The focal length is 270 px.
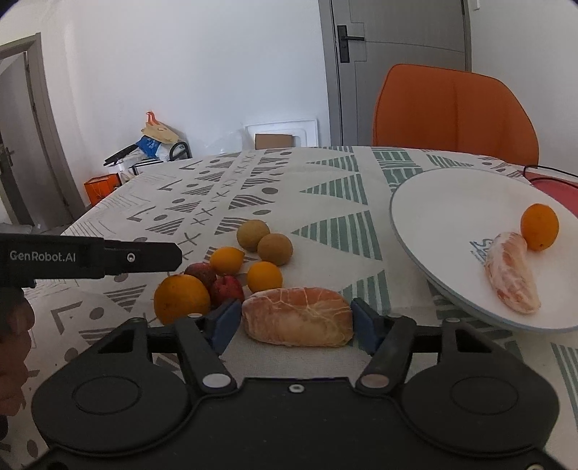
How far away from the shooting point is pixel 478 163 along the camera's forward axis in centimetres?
34.4

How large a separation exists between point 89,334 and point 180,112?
6.005 feet

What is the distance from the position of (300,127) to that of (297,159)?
1265 millimetres

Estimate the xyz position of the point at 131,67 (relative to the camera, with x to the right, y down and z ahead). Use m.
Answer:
(-1.209, -1.251, 1.401)

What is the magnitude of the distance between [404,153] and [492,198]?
7.47 inches

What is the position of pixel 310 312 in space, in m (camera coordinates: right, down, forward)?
(0.008, 0.042, 0.149)

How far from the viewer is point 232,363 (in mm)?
142

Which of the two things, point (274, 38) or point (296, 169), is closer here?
point (296, 169)

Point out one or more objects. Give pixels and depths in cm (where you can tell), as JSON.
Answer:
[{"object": "large peeled citrus segment", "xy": [297, 316], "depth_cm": 15.0}, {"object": "white plate", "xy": [433, 203], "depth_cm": 22.0}, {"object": "desk", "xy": [325, 188], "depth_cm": 30.2}, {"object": "orange chair", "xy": [455, 108], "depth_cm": 55.6}, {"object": "small orange", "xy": [539, 227]}, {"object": "grey door", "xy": [397, 54], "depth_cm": 117.3}]

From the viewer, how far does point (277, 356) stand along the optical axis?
14.5 centimetres

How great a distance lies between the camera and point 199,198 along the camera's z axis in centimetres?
32.5

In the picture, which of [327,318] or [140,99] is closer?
[327,318]

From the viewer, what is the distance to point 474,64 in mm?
1048

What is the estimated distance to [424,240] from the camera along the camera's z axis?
0.19 meters

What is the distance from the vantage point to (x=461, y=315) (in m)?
0.15

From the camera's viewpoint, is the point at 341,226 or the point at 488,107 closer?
the point at 341,226

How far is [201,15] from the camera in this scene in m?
1.17

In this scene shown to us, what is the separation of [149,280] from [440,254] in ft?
0.79
